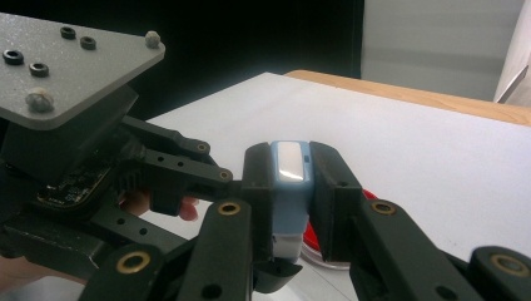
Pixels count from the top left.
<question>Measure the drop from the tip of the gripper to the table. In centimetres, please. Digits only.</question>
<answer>11.9</answer>
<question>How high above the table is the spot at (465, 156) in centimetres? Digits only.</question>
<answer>0.0</answer>
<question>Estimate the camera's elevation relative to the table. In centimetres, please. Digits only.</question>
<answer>18.5</answer>
